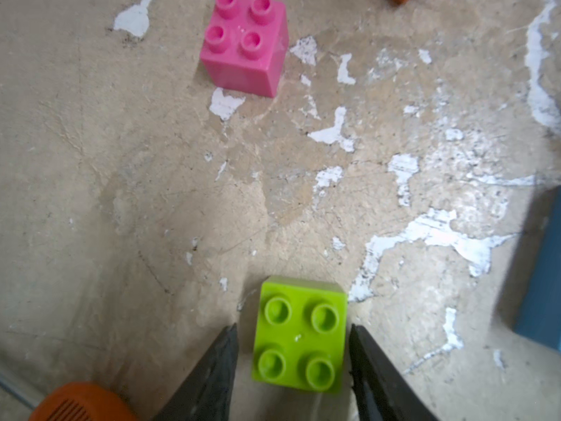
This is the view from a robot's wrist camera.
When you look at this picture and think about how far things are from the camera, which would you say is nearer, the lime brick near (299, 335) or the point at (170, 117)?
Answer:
the lime brick near (299, 335)
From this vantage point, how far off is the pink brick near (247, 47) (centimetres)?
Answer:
roughly 9.7 cm
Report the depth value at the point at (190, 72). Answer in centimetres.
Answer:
roughly 12.6 cm
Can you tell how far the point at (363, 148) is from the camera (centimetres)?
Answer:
roughly 10.8 cm
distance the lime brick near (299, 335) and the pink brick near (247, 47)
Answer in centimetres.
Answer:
roughly 10.6 cm
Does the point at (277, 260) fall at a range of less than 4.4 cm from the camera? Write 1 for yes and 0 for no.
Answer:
0
